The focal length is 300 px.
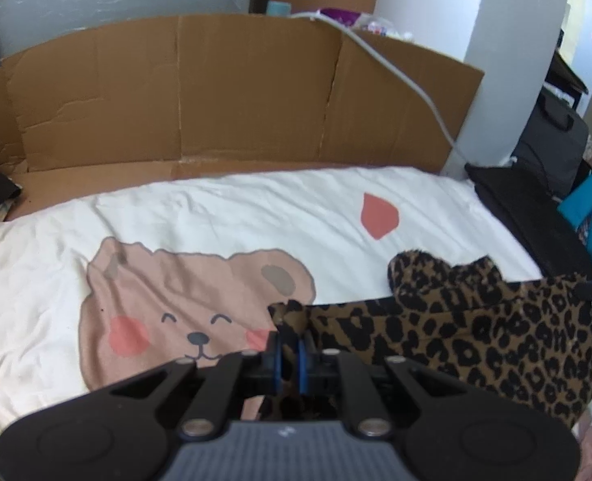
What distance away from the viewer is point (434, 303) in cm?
20.7

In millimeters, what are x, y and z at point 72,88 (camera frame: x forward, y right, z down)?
(273, -287, -209)

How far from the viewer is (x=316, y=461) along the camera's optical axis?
0.148ft

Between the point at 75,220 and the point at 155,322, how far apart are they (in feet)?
0.515

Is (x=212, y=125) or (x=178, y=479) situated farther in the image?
(x=212, y=125)

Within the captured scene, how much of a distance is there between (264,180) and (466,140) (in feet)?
1.273

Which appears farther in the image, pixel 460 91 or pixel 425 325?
pixel 460 91

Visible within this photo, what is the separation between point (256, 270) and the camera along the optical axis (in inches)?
9.55

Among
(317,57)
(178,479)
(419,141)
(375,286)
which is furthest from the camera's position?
(419,141)

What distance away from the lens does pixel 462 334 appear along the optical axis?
206 mm

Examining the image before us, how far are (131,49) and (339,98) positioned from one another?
11.22 inches

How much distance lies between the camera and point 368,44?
0.329 m

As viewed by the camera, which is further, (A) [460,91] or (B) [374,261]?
(A) [460,91]

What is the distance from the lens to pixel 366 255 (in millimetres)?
279

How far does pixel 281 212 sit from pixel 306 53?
0.217 m

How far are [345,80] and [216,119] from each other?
7.11 inches

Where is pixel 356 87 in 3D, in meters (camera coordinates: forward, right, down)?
(0.371, 0.084, -0.213)

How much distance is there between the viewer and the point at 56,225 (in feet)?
0.769

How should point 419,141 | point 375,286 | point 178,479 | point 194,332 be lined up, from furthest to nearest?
point 419,141 → point 375,286 → point 194,332 → point 178,479

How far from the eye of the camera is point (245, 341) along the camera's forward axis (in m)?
0.195

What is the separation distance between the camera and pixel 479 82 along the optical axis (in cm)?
37.6

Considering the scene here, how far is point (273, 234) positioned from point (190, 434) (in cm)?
23.3

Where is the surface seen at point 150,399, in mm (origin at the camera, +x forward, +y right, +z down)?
(62, -37, 39)
